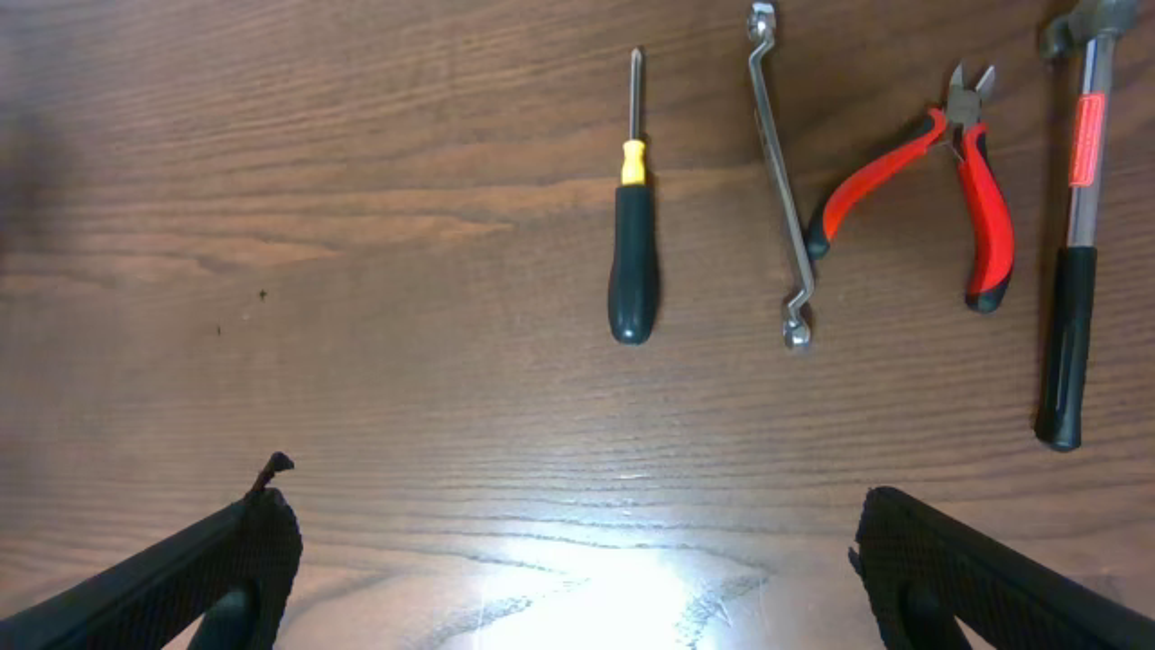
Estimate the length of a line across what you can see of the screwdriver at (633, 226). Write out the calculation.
Physical size ~ 14.9 cm
Endpoints: (633, 53), (633, 343)
Size in the image = 343 - 53 = 290 px
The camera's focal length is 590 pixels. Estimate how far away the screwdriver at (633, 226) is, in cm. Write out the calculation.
Distance from the camera = focal length * physical size / size in the image = 590 * 14.9 / 290 = 30.3 cm
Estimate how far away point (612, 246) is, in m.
0.296
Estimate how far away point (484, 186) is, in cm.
31.6
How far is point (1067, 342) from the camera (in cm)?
23.1
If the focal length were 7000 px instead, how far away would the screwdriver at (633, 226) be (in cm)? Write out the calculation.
Distance from the camera = focal length * physical size / size in the image = 7000 * 14.9 / 290 = 359.7 cm
